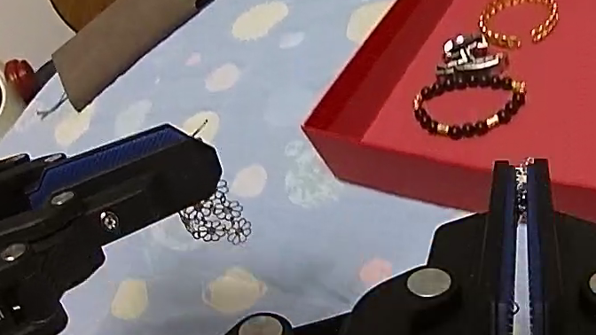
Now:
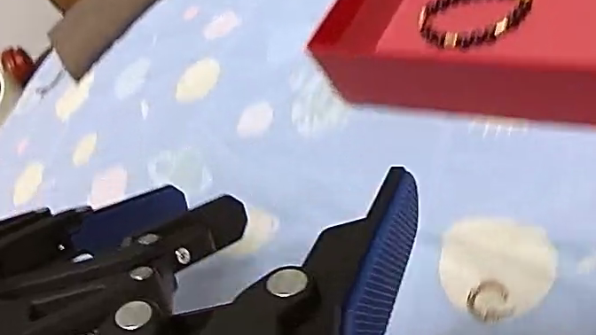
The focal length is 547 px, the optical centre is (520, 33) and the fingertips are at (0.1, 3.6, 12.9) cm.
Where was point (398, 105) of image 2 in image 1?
[388, 190]
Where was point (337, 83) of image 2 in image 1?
[329, 163]
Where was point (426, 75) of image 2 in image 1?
[415, 167]
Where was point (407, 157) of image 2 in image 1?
[395, 240]
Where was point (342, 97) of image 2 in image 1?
[334, 175]
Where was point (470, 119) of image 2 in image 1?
[456, 209]
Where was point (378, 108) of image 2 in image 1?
[368, 190]
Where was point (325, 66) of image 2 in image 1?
[319, 147]
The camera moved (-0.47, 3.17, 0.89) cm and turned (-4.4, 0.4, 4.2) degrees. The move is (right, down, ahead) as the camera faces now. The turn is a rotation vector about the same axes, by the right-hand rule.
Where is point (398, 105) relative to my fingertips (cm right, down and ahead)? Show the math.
Same point in image 1: (388, 190)
Lens distortion: too large to triangulate
Estimated depth ≈ 29.4 cm
Right of the camera = (x - centre x) * depth / focal length = (398 - 520) * 29.4 / 547 = -6.6 cm
Down from the camera = (y - centre y) * depth / focal length = (105 - 33) * 29.4 / 547 = 3.9 cm
From the fingertips = (right, down, depth) - fingertips = (-6.6, 3.9, 29.4) - (0.1, 3.6, 12.9) = (-6.7, 0.3, 16.5) cm
Between the fingers? no
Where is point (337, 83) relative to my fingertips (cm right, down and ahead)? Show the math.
Same point in image 1: (329, 163)
Lens distortion: too large to triangulate
Estimated depth ≈ 29.5 cm
Right of the camera ≈ -10.3 cm
Down from the camera ≈ 2.8 cm
From the fingertips = (right, down, depth) - fingertips = (-10.3, 2.8, 29.5) - (0.1, 3.6, 12.9) = (-10.4, -0.8, 16.6) cm
Between the fingers? no
